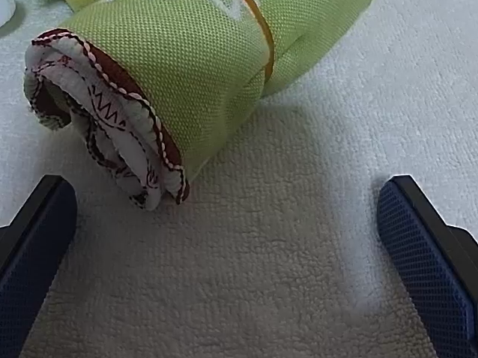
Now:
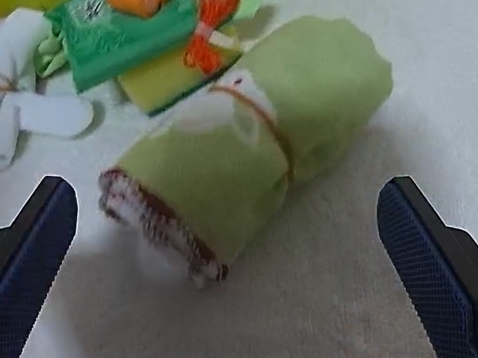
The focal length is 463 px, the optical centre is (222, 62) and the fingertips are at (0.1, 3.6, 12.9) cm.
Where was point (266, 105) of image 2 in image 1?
out of view
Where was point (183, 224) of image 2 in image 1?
[148, 103]
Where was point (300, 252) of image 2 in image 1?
[272, 171]
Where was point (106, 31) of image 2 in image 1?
out of view
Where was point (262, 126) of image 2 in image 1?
[242, 3]
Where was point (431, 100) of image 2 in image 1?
[404, 26]
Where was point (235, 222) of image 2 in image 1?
[207, 116]
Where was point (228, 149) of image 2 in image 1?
[205, 19]
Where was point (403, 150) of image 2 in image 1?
[381, 68]
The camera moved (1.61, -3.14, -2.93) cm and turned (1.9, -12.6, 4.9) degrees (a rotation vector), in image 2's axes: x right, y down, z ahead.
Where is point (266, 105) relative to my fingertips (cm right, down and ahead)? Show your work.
Same point in image 1: out of view, so can't triangulate
Depth by eye ≈ 14.0 cm
Right of the camera = (x - centre x) × depth / focal length = (266 - 222) × 14.0 / 463 = 1.3 cm
Down from the camera = (y - centre y) × depth / focal length = (105 - 62) × 14.0 / 463 = 1.3 cm
Offset = (right, down, depth) - fingertips = (1.3, 1.3, 14.0) - (0.1, 3.6, 12.9) = (1.2, -2.3, 1.1) cm
Between the fingers? no
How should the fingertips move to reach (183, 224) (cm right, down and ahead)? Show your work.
Same point in image 1: (148, 103)
Lens distortion: small
Without the rotation = (148, 103) rotated by (-1.9, 12.6, -4.9) degrees = (255, 120)
Parallax in y = 120 - 224 = -104 px
Pixels from centre = 120 - 62 = 58 px
Depth = (focal length × move down - pixels from centre × move ahead) / parallax = (463 × (-3.14) - 58 × (-2.93)) / (-104) = (-1453.82 - (-169.94)) / (-104) = -1283.88 / (-104) = 12.3 cm
Right of the camera ≈ -1.1 cm
Down from the camera ≈ 4.5 cm
Offset = (right, down, depth) - fingertips = (-1.1, 4.5, 12.3) - (0.1, 3.6, 12.9) = (-1.2, 0.9, -0.6) cm
Between the fingers? yes
